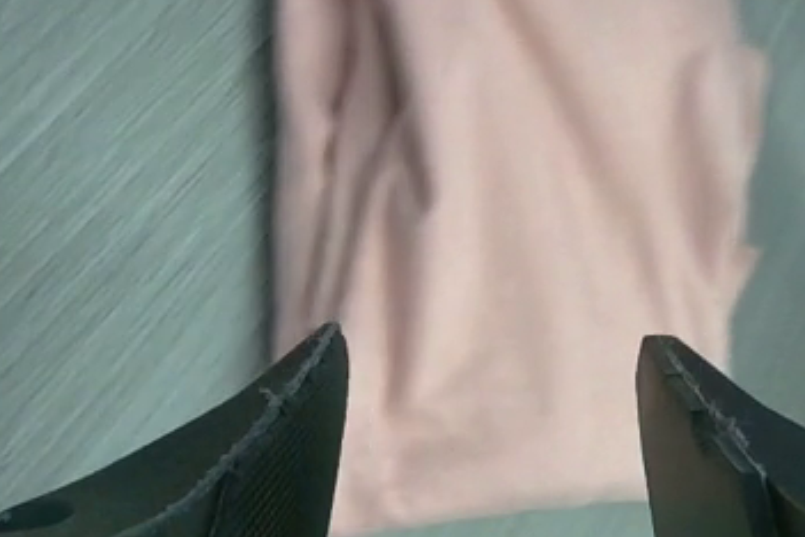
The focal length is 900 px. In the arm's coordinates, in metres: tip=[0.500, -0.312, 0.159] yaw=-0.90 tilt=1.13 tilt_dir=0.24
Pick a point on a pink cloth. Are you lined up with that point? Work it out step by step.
Pink cloth: pixel (519, 81)
Going straight down, the gripper lands at: (170, 326)
Error right in the picture ≈ 0.097 m
Error up in the picture ≈ 0.079 m
Picture right, in the arm's axes = (cos(yaw), sin(yaw)) = (cos(-0.90), sin(-0.90)) = (0.622, -0.783)
Picture up, in the arm's axes = (-sin(yaw), cos(yaw)) = (0.783, 0.622)
Move = error right × picture right + error up × picture up = 0.097 × (0.622, -0.783) + 0.079 × (0.783, 0.622) = (0.122, -0.027) m
New position = tip + move = (0.500, -0.312) + (0.122, -0.027) = (0.622, -0.339) m
Length of the move = √(0.122² + (-0.027)²) = 0.125 m
Lined up (within 0.02 m)? 0.125 ≥ 0.02, so no
